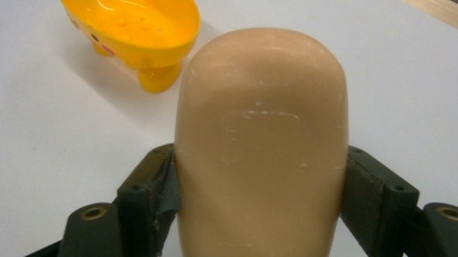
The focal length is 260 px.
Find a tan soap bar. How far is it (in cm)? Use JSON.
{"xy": [262, 130], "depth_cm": 7.4}
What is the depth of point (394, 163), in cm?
20.2
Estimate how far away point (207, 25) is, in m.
0.255
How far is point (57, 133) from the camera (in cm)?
19.3
